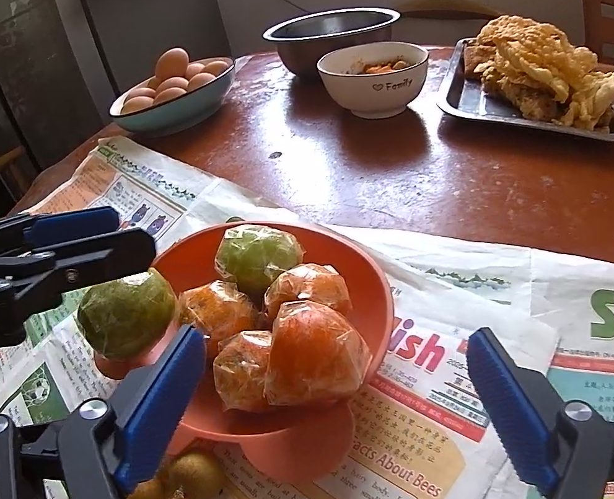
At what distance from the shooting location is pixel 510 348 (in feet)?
0.555

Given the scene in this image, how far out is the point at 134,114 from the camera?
1.332 ft

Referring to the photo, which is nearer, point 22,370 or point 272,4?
point 22,370

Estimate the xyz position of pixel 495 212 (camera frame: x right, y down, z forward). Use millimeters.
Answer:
(133, -25, 244)

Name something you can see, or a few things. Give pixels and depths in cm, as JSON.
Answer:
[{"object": "orange footed bowl", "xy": [371, 295], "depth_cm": 19.2}]

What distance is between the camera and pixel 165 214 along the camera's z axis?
1.045 ft

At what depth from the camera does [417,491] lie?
135 millimetres

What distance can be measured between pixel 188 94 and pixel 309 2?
89.3cm

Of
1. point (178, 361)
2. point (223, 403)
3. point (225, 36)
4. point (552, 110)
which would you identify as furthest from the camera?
point (225, 36)

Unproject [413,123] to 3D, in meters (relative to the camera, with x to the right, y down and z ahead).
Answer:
(0.105, -0.125, 0.353)

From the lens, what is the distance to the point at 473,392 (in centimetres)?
16.0

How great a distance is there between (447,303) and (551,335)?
62 millimetres

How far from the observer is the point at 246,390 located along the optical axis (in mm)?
156

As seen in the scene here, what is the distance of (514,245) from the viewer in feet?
0.723

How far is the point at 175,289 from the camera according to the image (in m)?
0.234

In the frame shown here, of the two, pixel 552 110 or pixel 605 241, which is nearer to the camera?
pixel 605 241

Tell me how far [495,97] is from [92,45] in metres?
0.846

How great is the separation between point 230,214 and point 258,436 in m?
0.180
